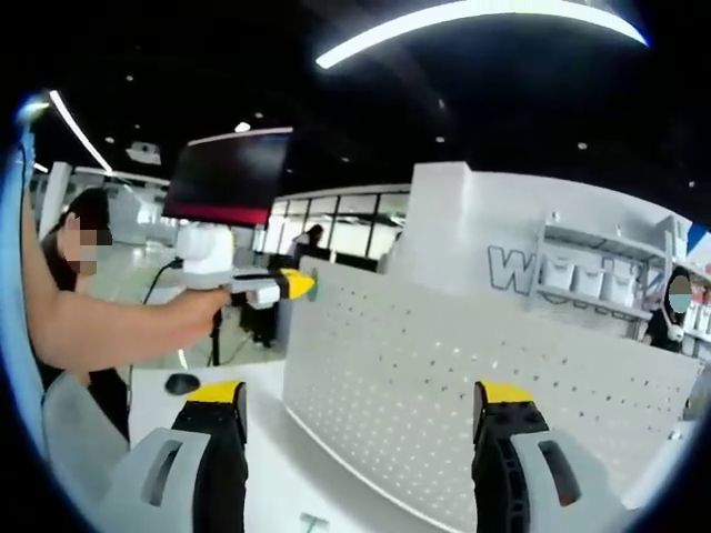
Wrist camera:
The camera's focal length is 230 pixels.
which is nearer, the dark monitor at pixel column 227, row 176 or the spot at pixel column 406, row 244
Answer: dark monitor at pixel column 227, row 176
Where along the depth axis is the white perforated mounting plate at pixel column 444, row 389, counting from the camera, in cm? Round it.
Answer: 25
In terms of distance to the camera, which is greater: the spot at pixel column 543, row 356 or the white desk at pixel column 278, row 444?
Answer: white desk at pixel column 278, row 444
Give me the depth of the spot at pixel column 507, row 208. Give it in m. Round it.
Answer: 2.25
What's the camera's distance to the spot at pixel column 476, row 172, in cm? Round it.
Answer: 251
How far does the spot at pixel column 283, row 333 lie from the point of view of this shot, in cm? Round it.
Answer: 250
